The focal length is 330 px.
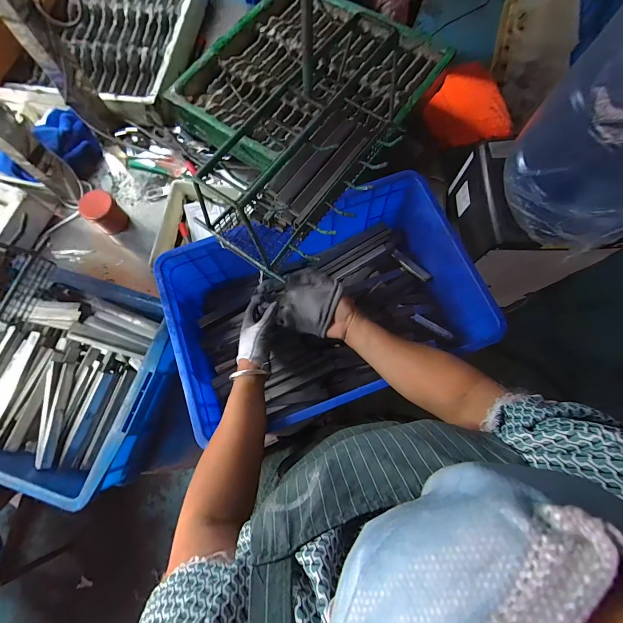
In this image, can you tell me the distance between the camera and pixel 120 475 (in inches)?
23.97

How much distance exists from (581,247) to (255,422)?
0.639 m

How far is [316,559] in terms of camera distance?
21.7cm

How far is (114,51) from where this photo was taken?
0.875m

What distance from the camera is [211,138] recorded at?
83.7cm

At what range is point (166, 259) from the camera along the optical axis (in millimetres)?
583

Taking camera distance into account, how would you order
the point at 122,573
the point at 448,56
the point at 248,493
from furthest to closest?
1. the point at 122,573
2. the point at 448,56
3. the point at 248,493

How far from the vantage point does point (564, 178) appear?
1.825 ft

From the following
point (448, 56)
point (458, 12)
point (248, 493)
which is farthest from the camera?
point (458, 12)

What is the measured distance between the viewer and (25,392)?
600mm

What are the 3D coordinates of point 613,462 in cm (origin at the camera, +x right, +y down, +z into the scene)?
(18.8, 9.4, 20.3)

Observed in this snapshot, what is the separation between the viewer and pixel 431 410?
442 mm

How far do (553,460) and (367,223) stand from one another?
56.7 cm

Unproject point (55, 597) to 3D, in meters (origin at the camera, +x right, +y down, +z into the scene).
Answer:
(-0.858, 0.959, 1.093)

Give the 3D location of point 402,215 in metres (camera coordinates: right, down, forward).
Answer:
(0.196, -0.207, 0.699)

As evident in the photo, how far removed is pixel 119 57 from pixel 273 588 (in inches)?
46.72

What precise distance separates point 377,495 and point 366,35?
1054 millimetres

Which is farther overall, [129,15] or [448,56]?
[129,15]

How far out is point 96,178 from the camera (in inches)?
33.39

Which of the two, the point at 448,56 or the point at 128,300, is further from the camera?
the point at 448,56

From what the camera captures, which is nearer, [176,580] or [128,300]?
[176,580]

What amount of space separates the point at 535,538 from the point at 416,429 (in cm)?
28.0

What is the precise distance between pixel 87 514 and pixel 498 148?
1660 millimetres
